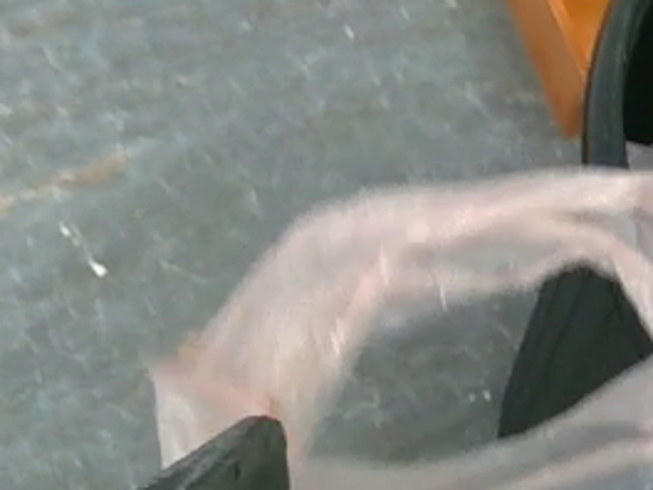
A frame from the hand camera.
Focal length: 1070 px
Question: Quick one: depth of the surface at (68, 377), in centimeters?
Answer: Estimated at 48.8 centimetres.

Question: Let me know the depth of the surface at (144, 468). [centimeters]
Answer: Roughly 47.1 centimetres.

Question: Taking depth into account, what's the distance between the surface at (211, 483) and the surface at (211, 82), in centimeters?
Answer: Straight line: 45.0 centimetres.

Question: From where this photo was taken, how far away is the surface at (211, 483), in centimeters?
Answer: Close to 11.9 centimetres.

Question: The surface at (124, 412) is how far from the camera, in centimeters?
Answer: That's 48.1 centimetres.

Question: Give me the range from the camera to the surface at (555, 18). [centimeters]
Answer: Somewhere near 52.8 centimetres.

